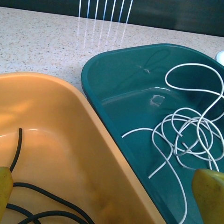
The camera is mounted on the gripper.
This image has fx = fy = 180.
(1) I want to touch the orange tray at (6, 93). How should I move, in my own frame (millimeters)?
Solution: Go 80 millimeters to the left, 18 millimeters up and 72 millimeters forward.
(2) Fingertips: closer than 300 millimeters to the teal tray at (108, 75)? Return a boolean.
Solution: true
